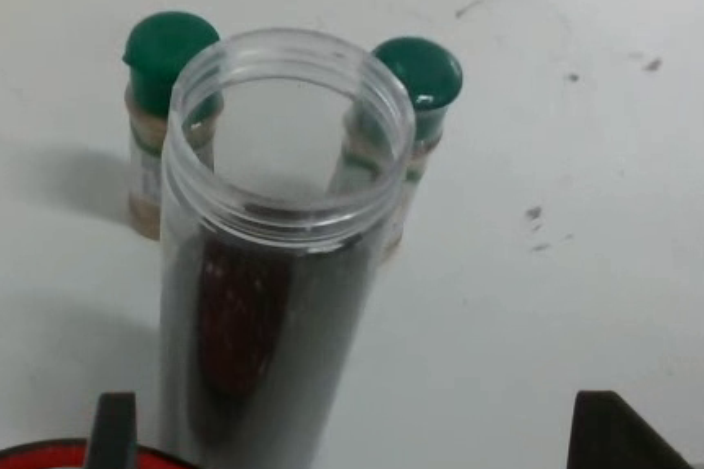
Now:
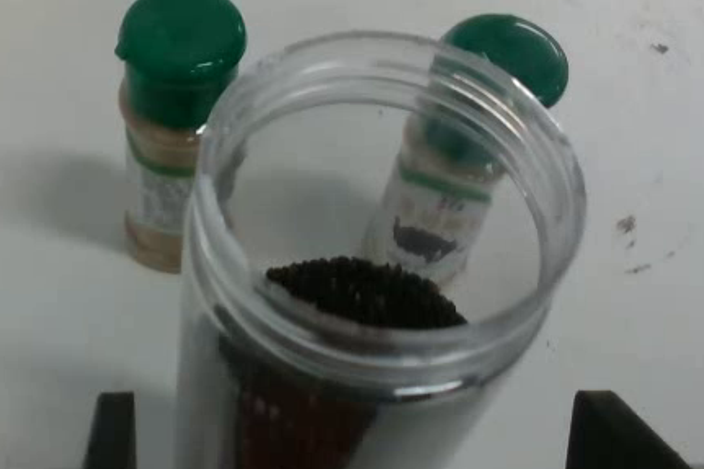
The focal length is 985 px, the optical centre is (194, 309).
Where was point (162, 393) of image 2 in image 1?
[150, 329]
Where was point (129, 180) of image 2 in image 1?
[132, 164]
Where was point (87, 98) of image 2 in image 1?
[101, 107]
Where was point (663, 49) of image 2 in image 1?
[575, 79]
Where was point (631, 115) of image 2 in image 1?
[543, 129]
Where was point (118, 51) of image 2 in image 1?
[124, 58]
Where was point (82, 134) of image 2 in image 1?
[96, 135]
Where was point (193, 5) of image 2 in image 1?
[183, 26]
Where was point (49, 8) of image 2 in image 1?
[72, 37]
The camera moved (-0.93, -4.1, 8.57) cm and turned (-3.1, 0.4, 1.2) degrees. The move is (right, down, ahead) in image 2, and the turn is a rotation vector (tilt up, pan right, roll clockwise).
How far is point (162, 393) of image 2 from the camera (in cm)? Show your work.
Same point in image 1: (150, 329)
Lens distortion: small
Without the rotation = (150, 329) rotated by (3.1, -0.4, -1.2) degrees = (143, 277)
Disparity in y = 277 - 393 = -116 px
Pixels from centre = 277 - 309 = -32 px
Depth = (focal length × move down - pixels from centre × move ahead) / disparity = (985 × (-4.1) - (-32) × 8.57) / (-116) = (-4038.5 - (-274.24)) / (-116) = -3764.26 / (-116) = 32.5 cm
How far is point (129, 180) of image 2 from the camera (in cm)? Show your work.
Same point in image 1: (132, 164)
Lens distortion: small
Without the rotation = (132, 164) rotated by (3.1, -0.4, -1.2) degrees = (121, 110)
Disparity in y = 110 - 180 = -70 px
Pixels from centre = 110 - 309 = -199 px
Depth = (focal length × move down - pixels from centre × move ahead) / disparity = (985 × (-4.1) - (-199) × 8.57) / (-70) = (-4038.5 - (-1705.43)) / (-70) = -2333.07 / (-70) = 33.3 cm
